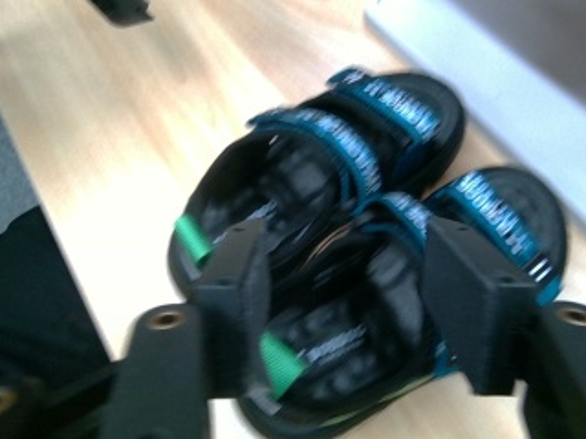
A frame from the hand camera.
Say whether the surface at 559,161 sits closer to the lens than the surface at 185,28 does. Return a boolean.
True

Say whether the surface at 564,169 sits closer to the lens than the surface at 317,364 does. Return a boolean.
False

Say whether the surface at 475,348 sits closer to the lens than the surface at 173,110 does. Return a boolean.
True

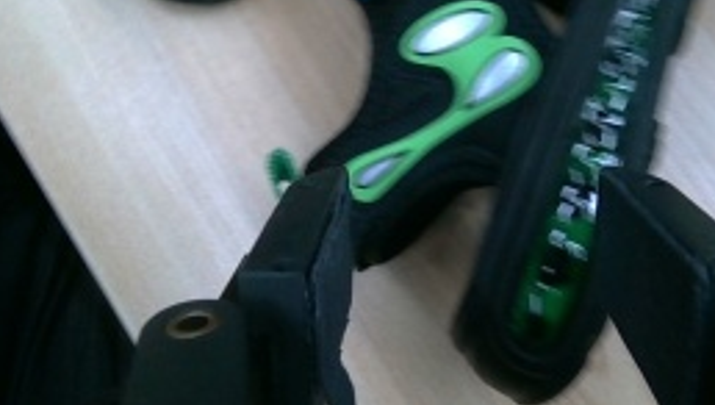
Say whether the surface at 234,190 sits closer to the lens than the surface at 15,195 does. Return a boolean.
True

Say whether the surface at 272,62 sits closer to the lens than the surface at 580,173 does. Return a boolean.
False

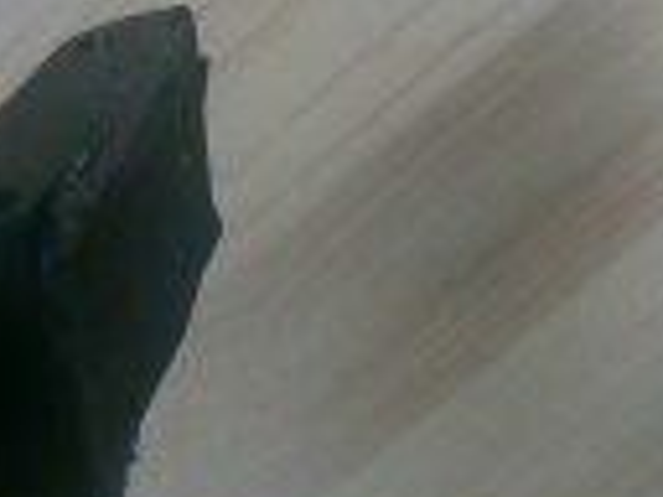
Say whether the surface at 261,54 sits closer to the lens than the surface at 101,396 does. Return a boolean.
False

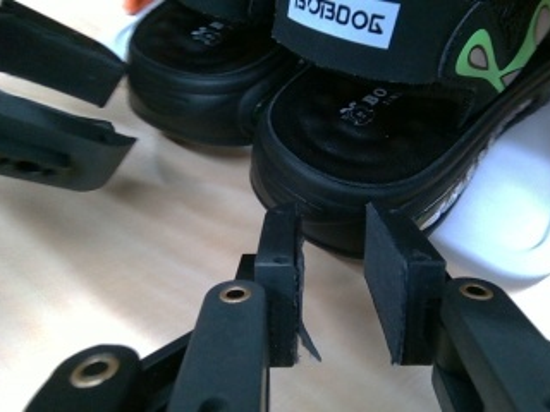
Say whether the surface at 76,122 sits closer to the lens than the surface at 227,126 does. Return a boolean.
True

